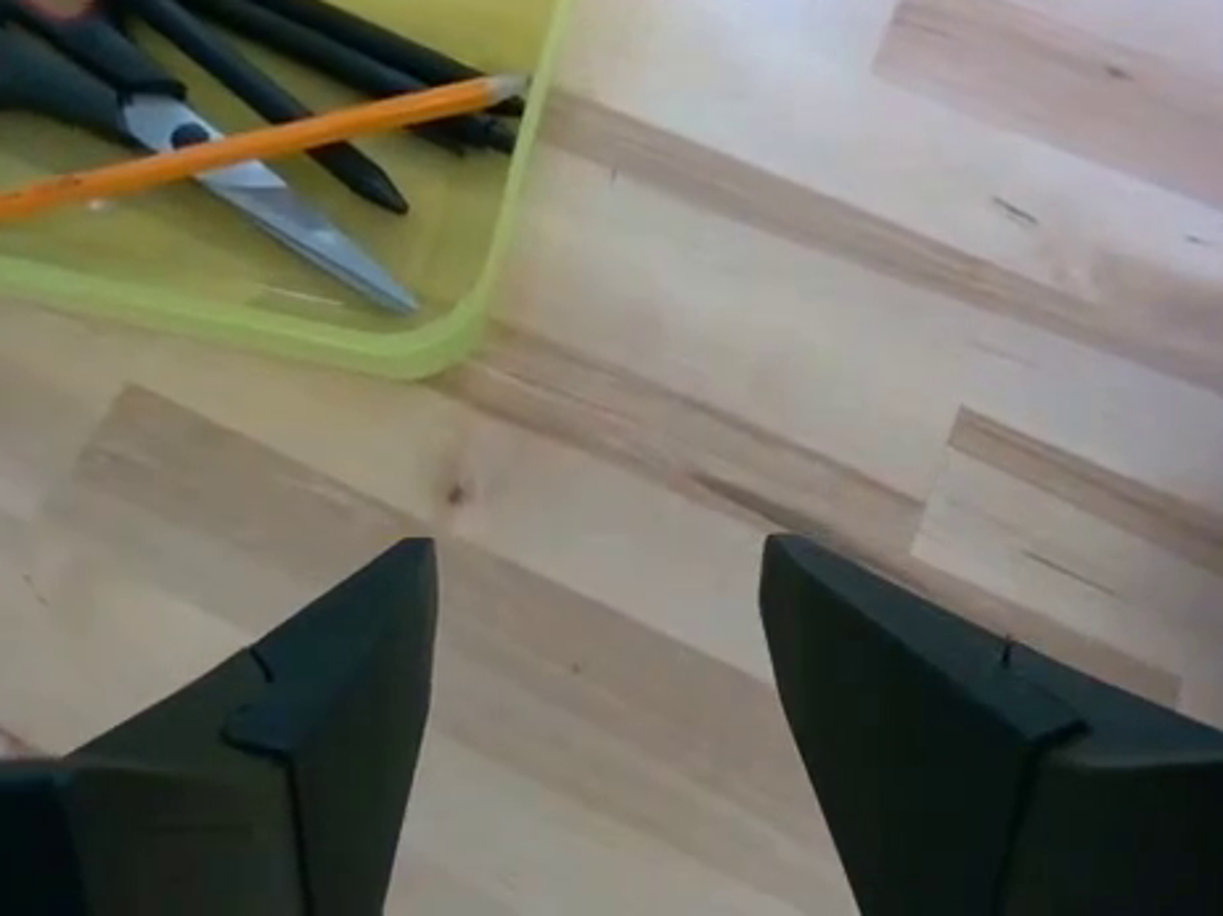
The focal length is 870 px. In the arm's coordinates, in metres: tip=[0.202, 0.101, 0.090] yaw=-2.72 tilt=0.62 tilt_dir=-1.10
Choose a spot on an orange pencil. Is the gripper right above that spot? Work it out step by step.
Orange pencil: at (467, 96)
Going straight down, the gripper lands at: (598, 627)
Offset right in the image ≈ -0.034 m
Offset up in the image ≈ 0.138 m
Image right, in the arm's axes = (cos(yaw), sin(yaw)) = (cos(-2.72), sin(-2.72)) = (-0.912, -0.409)
Image up, in the arm's axes = (-sin(yaw), cos(yaw)) = (0.409, -0.912)
Move = offset right · image right + offset up · image up = -0.034 · (-0.912, -0.409) + 0.138 · (0.409, -0.912) = (0.087, -0.112) m
Target = tip + move = (0.202, 0.101) + (0.087, -0.112) = (0.289, -0.011) m
Length of the move = √(0.087² + (-0.112)²) = 0.142 m
Lined up (within 0.02 m)? 0.142 ≥ 0.02, so no
